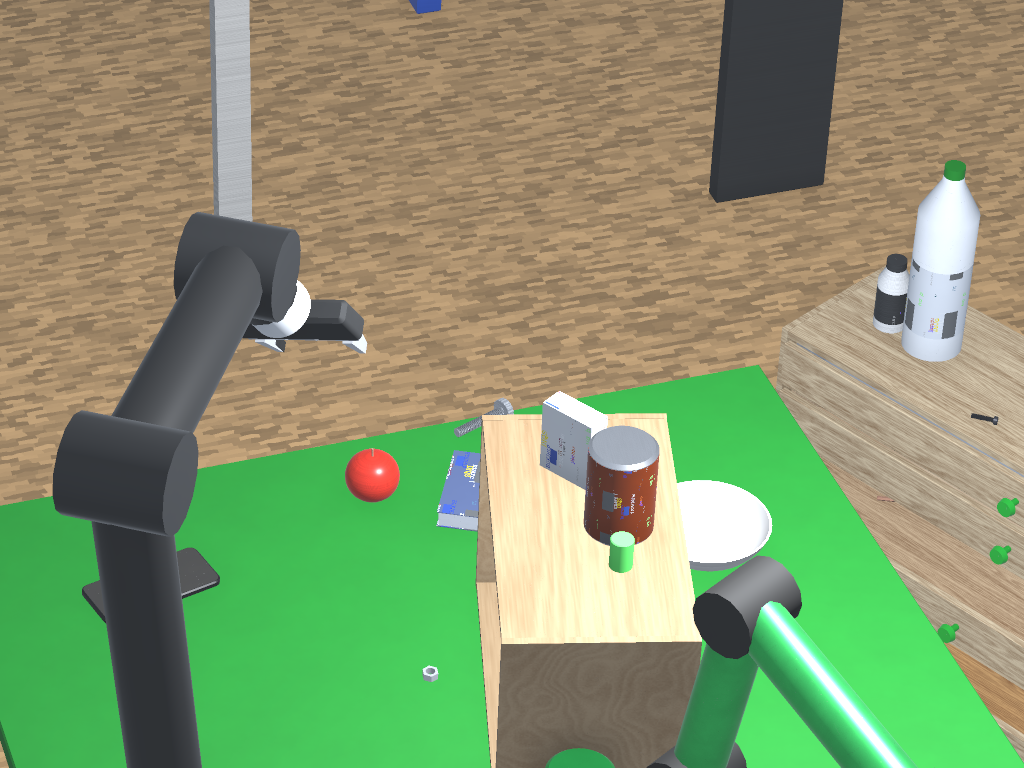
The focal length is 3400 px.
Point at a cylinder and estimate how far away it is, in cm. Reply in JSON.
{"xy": [621, 552], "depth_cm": 351.1}
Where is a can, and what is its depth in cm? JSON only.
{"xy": [621, 483], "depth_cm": 350.5}
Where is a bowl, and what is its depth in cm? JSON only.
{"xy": [721, 524], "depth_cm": 396.9}
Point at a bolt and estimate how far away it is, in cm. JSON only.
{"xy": [476, 422], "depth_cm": 408.8}
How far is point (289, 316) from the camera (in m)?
3.473
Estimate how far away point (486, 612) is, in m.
3.826
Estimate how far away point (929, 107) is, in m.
6.313
